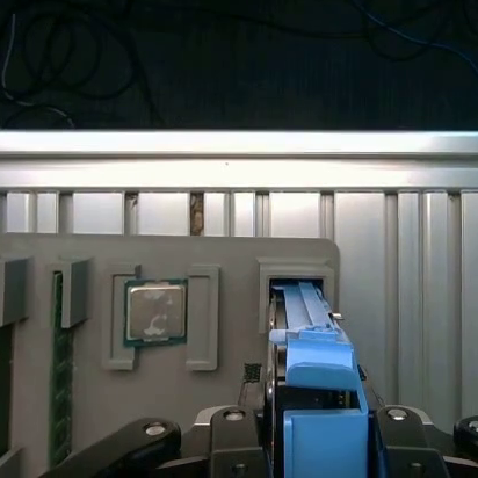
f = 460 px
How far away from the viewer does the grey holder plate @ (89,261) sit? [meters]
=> around 0.266 m
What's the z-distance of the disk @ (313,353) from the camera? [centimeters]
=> around 12.4 cm
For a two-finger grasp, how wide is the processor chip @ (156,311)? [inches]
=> around 1.4 in
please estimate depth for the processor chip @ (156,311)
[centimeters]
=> around 26.0 cm
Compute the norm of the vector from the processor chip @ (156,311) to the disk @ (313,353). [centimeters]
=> around 16.0 cm
